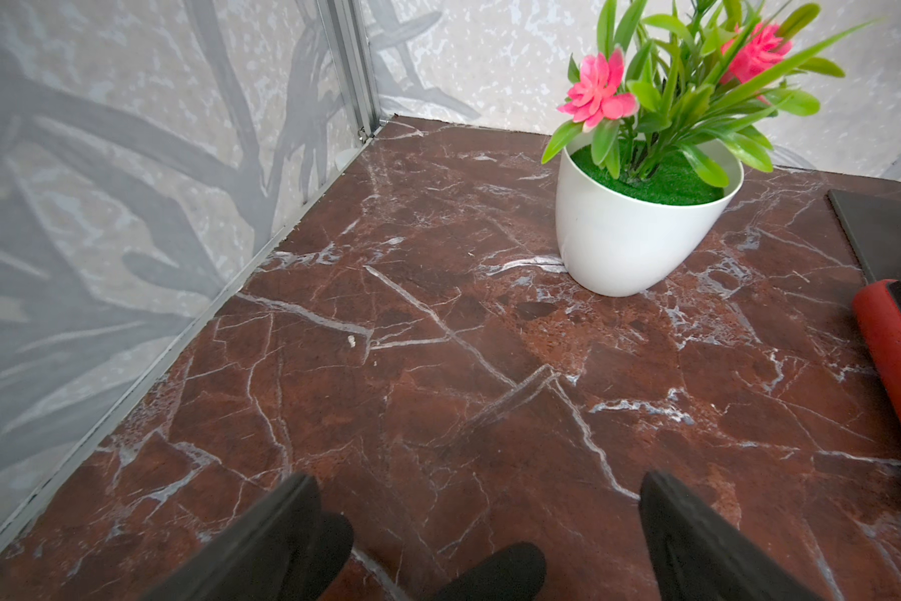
[request] Is the small potted plant seen at (x=639, y=228) left or right of the robot hand? Answer in a sentence.
[reply] To line up with the small potted plant seen at (x=639, y=228), the gripper must shift right.
[request] Give the depth of the small potted plant seen at (x=639, y=228) relative to the camera. Measure in millimetres. Answer in a sentence.
[reply] Relative to the camera, the small potted plant seen at (x=639, y=228) sits at a depth of 173 millimetres.
